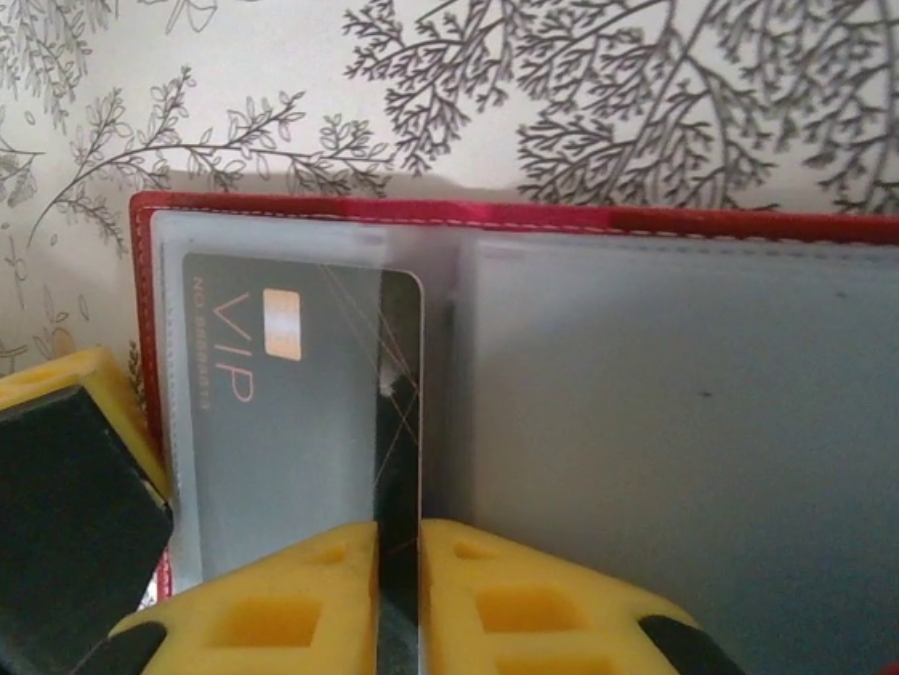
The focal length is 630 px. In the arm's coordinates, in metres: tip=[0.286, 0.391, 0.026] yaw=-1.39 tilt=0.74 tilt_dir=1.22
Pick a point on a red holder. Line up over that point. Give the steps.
Red holder: at (675, 409)
Going straight down, the gripper lands at: (431, 529)
Error right in the image ≈ 0.036 m
Error up in the image ≈ 0.025 m
Image right, in the arm's axes = (cos(yaw), sin(yaw)) = (cos(-1.39), sin(-1.39)) = (0.180, -0.984)
Image up, in the arm's axes = (-sin(yaw), cos(yaw)) = (0.984, 0.180)
Move = error right × image right + error up × image up = 0.036 × (0.180, -0.984) + 0.025 × (0.984, 0.180) = (0.031, -0.031) m
Goal = tip + move = (0.286, 0.391) + (0.031, -0.031) = (0.317, 0.360) m
Length of the move = √(0.031² + (-0.031)²) = 0.044 m
Already lined up (within 0.02 m)? 0.044 ≥ 0.02, so no
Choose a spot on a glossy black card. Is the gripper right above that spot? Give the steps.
Glossy black card: at (282, 409)
Going straight down, the gripper lands at: (431, 529)
Error right in the image ≈ -0.032 m
Error up in the image ≈ 0.016 m
Image right, in the arm's axes = (cos(yaw), sin(yaw)) = (cos(-1.39), sin(-1.39)) = (0.180, -0.984)
Image up, in the arm's axes = (-sin(yaw), cos(yaw)) = (0.984, 0.180)
Move = error right × image right + error up × image up = -0.032 × (0.180, -0.984) + 0.016 × (0.984, 0.180) = (0.010, 0.034) m
Goal = tip + move = (0.286, 0.391) + (0.010, 0.034) = (0.296, 0.425) m
Length of the move = √(0.010² + 0.034²) = 0.035 m
Lined up (within 0.02 m)? 0.035 ≥ 0.02, so no
